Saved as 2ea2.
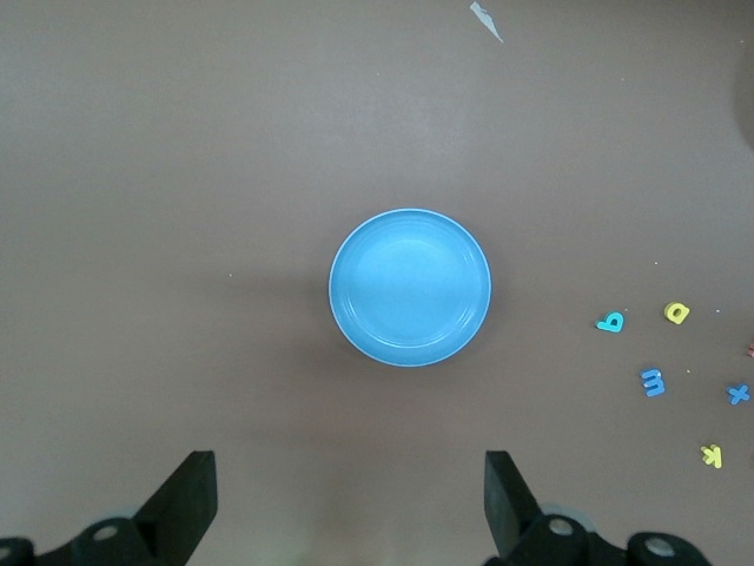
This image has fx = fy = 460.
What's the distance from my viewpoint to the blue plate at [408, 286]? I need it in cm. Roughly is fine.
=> I'd say 57 centimetres.
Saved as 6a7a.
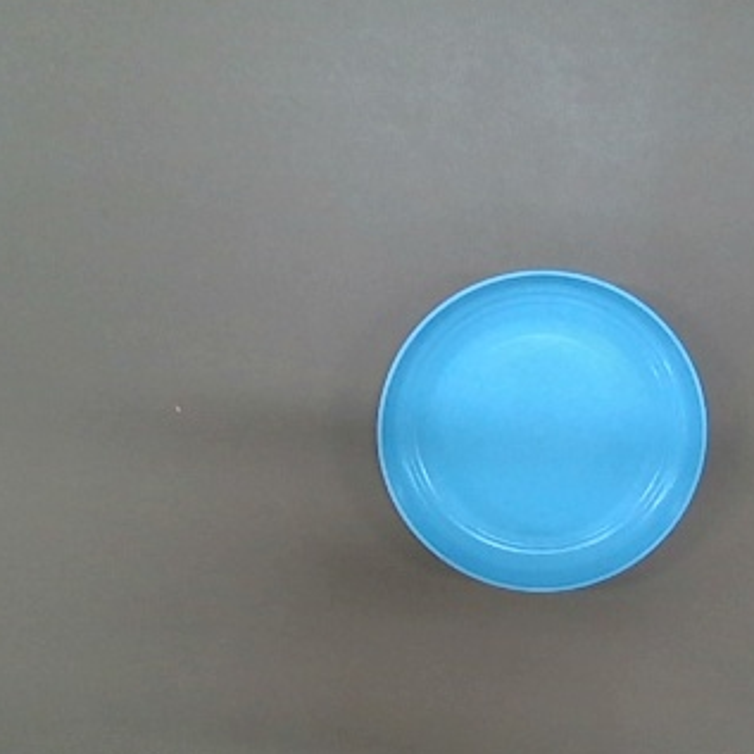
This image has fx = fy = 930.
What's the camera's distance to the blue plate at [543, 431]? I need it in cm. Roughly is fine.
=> It's roughly 57 centimetres from the lens.
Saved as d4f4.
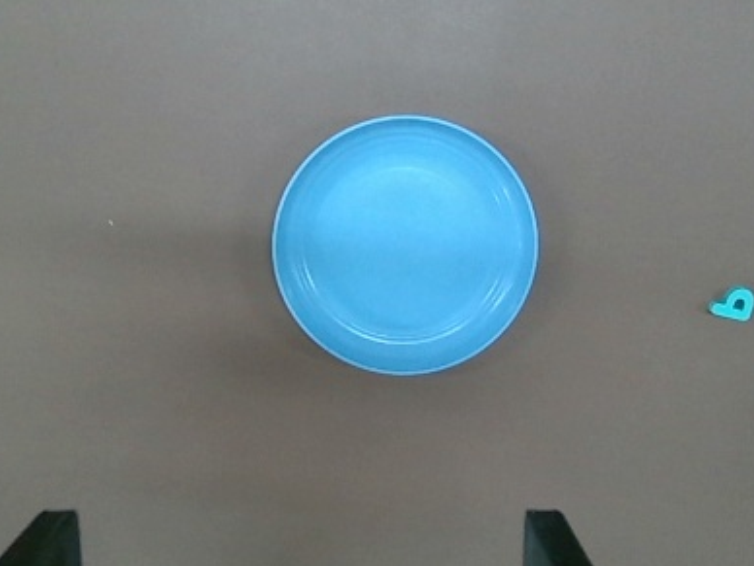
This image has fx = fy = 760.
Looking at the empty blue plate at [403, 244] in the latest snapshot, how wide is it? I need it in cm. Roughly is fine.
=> It measures about 20 centimetres.
